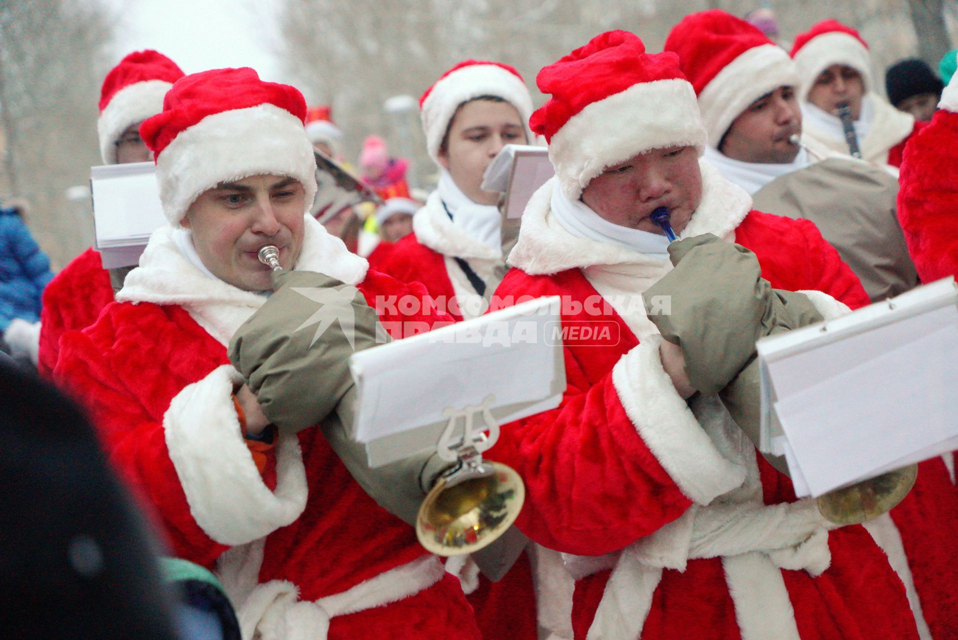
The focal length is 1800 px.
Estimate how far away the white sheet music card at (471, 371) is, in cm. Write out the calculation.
Edges: (354, 413), (563, 351)
Physical size ≈ 34.4 cm
Size in pixels = sqrt((563 - 354)^2 + (413 - 351)^2) = 218 px
Depth = focal length * physical size / size in pixels = 1800 * 34.4 / 218 = 284.0 cm
